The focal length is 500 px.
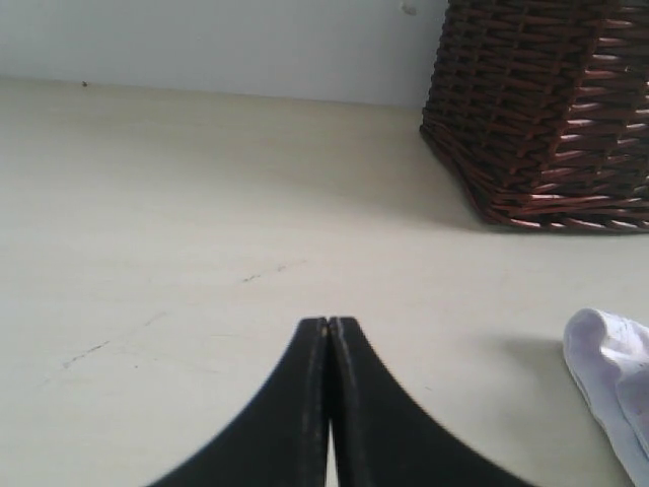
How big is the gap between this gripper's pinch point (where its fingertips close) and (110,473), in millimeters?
191

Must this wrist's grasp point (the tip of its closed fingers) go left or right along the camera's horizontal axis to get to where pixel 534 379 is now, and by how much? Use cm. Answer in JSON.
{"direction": "right", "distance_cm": 13.3}

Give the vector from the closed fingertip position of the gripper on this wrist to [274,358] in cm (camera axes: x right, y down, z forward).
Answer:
(-3.2, 5.4, 19.4)

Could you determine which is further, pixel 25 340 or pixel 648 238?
pixel 648 238

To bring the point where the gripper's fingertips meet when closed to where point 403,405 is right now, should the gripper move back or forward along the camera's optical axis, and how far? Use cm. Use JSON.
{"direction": "back", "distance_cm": 4.1}

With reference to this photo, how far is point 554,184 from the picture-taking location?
42.0cm

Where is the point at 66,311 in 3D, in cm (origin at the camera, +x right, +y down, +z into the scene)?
(-16.7, 5.9, 32.8)

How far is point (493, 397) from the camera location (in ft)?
1.006

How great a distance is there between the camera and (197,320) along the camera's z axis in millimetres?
333

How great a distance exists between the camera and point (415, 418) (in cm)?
7.5

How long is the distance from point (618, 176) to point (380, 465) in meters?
0.435

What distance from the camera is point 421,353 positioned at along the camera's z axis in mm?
329

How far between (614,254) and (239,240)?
1.062 feet

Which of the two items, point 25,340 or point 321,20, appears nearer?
point 25,340

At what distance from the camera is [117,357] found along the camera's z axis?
11.94 inches

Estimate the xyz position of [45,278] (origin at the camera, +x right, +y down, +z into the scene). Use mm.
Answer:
(-193, 40, 350)

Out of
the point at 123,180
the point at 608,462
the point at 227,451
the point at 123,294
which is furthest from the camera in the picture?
the point at 123,180

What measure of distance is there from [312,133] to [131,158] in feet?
0.656

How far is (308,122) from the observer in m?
0.598

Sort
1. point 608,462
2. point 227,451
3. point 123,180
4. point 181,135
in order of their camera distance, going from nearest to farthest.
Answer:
point 227,451, point 608,462, point 123,180, point 181,135

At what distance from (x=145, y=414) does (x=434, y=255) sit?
0.248m

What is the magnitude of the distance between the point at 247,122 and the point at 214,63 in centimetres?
9.8

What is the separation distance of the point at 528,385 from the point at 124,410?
0.792ft

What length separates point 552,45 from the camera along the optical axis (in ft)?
1.210

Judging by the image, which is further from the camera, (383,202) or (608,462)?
(383,202)

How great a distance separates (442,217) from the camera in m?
0.460

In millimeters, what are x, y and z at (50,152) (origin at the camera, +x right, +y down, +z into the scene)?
(-261, -66, 484)
